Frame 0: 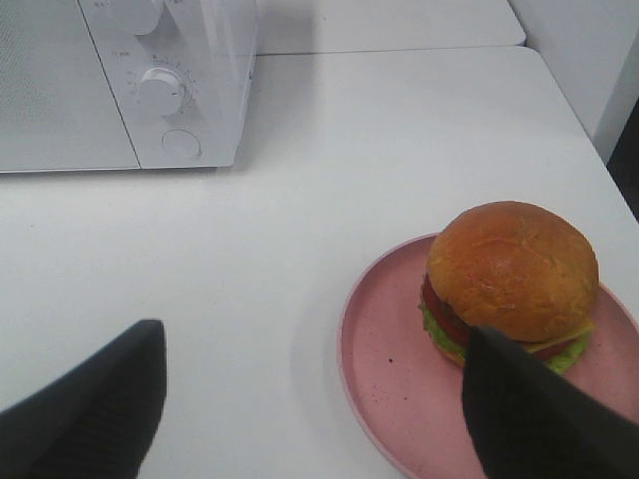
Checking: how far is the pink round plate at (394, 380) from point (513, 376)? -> 286 mm
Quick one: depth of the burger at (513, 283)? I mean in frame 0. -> 316 mm
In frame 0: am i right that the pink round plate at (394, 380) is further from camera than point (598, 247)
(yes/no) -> No
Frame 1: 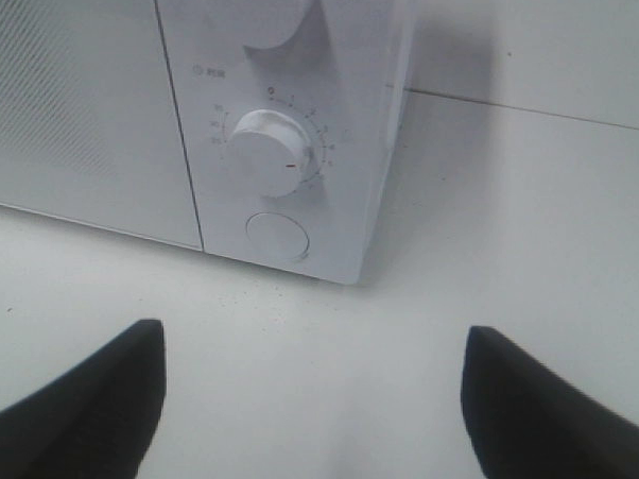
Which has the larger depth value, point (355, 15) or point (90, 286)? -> Point (90, 286)
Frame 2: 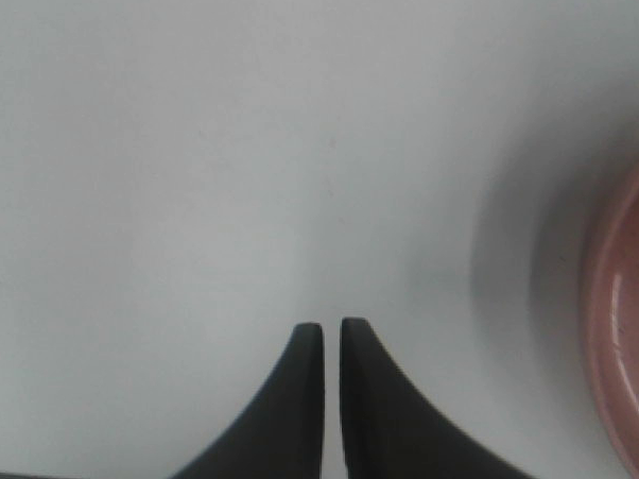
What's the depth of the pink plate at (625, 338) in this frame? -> 216 mm
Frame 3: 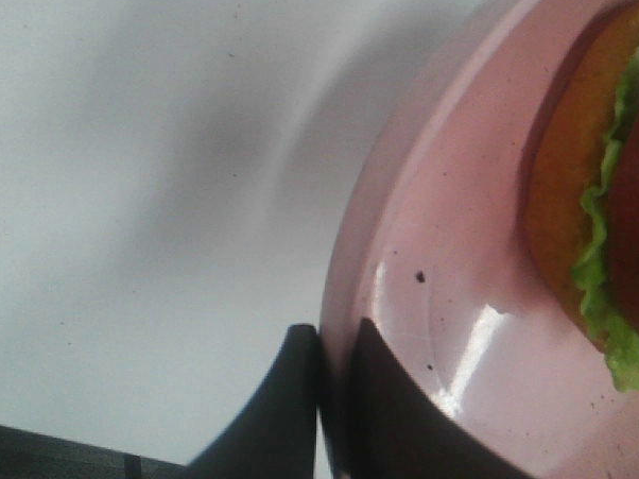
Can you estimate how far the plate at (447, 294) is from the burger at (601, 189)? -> 45 mm
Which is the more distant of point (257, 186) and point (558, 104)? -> Point (257, 186)
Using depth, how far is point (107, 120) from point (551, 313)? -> 143 mm
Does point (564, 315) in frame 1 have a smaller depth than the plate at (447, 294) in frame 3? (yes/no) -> No
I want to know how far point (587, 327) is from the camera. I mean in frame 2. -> 218 mm
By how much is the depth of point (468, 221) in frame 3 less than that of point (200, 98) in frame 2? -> 96 mm
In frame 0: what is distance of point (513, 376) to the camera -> 100 mm
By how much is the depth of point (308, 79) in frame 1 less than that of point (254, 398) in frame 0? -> 165 mm
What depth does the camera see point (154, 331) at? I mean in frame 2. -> 235 mm
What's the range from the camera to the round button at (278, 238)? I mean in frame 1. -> 283 mm
